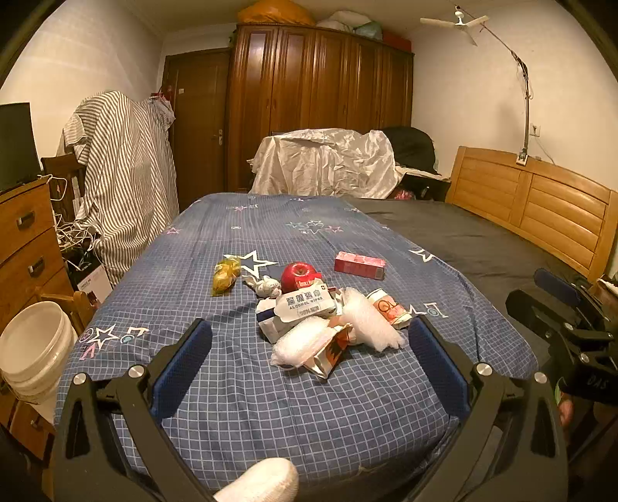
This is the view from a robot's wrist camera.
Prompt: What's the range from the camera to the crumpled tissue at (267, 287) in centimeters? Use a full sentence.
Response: The crumpled tissue at (267, 287) is at a depth of 45.4 cm.

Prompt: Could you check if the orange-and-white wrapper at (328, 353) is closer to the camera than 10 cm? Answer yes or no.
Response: No.

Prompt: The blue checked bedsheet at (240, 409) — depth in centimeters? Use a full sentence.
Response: The distance from the camera to the blue checked bedsheet at (240, 409) is 24.2 cm.

